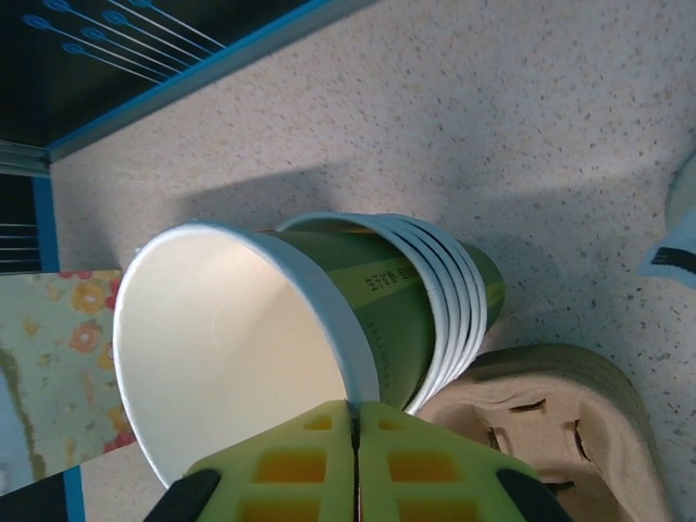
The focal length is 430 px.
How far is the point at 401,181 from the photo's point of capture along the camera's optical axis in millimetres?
332

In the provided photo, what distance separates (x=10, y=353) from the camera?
416mm

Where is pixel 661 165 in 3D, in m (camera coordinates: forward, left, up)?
(0.246, -0.182, 0.058)

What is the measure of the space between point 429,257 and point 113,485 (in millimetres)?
622

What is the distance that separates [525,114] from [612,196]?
77mm

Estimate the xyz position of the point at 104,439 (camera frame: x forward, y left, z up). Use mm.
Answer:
(478, 277, -198)

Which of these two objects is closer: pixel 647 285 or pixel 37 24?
pixel 647 285

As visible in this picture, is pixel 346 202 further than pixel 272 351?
Yes

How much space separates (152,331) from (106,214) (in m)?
0.495

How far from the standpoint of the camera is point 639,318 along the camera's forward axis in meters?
0.254

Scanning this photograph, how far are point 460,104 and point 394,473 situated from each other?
28.9cm

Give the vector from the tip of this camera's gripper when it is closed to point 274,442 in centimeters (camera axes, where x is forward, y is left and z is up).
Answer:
(-2.1, 1.4, 0.5)

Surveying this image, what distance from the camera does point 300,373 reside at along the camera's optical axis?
0.540 ft

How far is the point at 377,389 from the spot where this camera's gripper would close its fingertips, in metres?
0.010

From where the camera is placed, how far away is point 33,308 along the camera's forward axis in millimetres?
443

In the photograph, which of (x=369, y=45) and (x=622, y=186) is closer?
(x=622, y=186)

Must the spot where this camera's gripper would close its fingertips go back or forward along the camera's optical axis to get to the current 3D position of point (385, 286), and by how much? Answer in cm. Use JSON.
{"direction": "forward", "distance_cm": 2.8}

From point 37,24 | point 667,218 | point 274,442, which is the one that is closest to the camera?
point 274,442

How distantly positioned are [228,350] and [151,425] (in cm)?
3.5

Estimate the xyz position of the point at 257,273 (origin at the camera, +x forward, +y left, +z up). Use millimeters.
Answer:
(150, 33, -3)

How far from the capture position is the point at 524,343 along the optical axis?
0.949 ft

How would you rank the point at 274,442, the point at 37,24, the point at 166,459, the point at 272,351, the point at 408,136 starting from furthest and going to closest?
the point at 37,24 > the point at 408,136 > the point at 272,351 > the point at 166,459 > the point at 274,442

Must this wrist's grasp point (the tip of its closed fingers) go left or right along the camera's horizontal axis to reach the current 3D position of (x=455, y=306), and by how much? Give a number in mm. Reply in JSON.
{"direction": "right", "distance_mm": 37}

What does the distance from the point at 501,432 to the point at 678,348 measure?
4.53 inches

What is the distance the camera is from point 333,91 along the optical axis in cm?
36.1

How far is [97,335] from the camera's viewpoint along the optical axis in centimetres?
49.3

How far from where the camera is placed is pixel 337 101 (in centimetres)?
35.9
